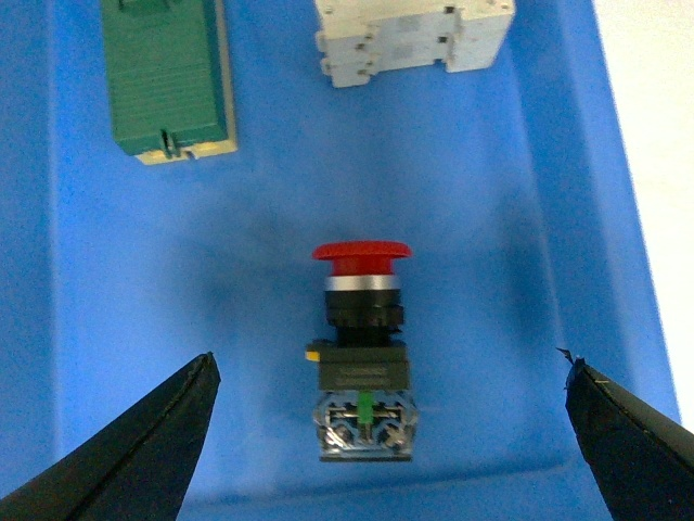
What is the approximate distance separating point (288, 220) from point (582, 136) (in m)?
0.121

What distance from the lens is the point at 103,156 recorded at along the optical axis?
197mm

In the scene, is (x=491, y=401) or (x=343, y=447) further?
(x=491, y=401)

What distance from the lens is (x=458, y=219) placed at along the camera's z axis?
7.33 inches

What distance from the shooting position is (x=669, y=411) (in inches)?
5.64

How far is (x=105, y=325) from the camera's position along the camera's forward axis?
188mm

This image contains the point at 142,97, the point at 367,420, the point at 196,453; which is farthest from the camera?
the point at 142,97

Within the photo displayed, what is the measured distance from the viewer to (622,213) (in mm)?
155

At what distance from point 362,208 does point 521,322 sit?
0.082 meters

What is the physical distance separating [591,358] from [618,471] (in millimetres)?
90

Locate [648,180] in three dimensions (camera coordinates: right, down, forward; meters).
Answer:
(0.135, -0.038, 0.191)

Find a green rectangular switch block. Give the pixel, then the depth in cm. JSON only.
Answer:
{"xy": [169, 77], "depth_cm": 17.0}

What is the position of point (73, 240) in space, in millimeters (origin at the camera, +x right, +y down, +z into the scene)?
(-123, -12, 193)

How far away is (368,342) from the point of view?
0.496 feet

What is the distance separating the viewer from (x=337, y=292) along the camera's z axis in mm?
153

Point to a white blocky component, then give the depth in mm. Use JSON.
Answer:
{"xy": [411, 38], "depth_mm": 175}

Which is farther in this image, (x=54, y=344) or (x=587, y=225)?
(x=54, y=344)

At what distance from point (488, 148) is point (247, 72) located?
0.115 meters

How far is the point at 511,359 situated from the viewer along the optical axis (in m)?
0.177
